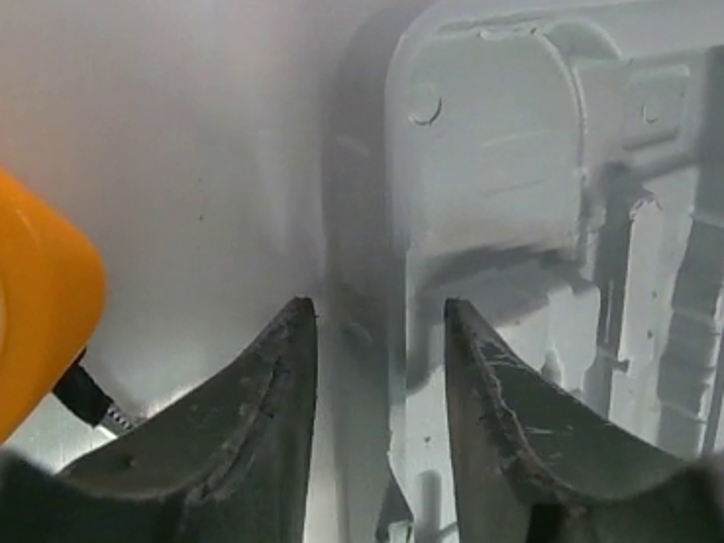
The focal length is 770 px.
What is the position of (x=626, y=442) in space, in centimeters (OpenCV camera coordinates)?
(2.8, 1.8, 8.1)

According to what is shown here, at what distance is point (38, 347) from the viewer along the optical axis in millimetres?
106

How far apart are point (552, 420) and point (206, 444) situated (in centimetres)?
3.9

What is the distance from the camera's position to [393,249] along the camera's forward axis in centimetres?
13.5

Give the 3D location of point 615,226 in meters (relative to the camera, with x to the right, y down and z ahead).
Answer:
(0.061, -0.011, 0.183)

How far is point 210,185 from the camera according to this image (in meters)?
0.133

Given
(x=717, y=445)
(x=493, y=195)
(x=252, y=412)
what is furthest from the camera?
(x=717, y=445)

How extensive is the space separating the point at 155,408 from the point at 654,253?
0.122m

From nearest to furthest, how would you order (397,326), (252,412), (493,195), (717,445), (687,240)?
(252,412), (397,326), (493,195), (687,240), (717,445)

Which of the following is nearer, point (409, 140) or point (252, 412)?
point (252, 412)

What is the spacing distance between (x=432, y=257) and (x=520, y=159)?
30 mm

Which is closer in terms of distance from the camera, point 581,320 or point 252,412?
point 252,412

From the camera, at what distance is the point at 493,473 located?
7.8cm

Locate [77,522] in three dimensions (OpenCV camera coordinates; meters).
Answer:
(-0.016, 0.014, 0.044)

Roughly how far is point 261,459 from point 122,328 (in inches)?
2.35

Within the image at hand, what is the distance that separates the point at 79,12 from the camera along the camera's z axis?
4.39 inches

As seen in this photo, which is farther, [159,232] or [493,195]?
[493,195]

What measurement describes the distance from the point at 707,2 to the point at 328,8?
8.7cm

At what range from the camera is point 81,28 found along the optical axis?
4.42 inches

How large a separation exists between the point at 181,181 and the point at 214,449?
0.061 metres

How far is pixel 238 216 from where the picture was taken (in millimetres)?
138

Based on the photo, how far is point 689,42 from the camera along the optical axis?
0.163 m

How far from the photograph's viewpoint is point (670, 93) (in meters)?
0.187
